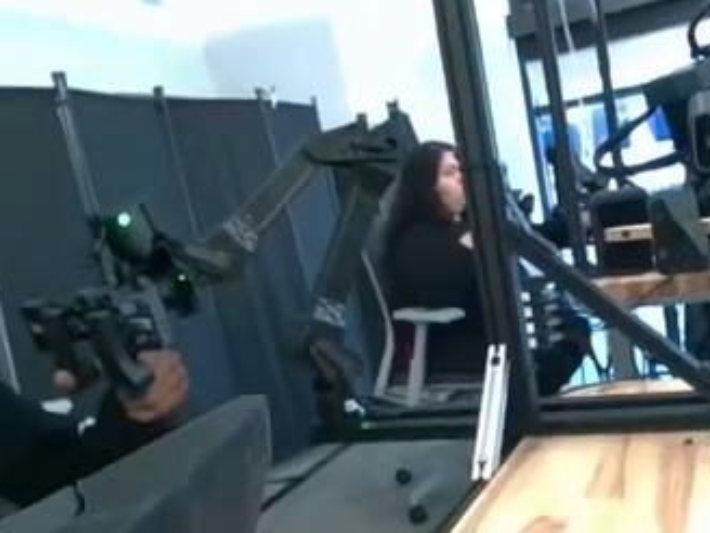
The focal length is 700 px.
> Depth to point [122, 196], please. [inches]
114.9
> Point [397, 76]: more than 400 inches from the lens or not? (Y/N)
N
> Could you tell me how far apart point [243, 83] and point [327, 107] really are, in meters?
0.441
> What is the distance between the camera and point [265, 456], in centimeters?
10.6
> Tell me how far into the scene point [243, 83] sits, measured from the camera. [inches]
148.5
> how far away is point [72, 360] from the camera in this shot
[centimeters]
74.8
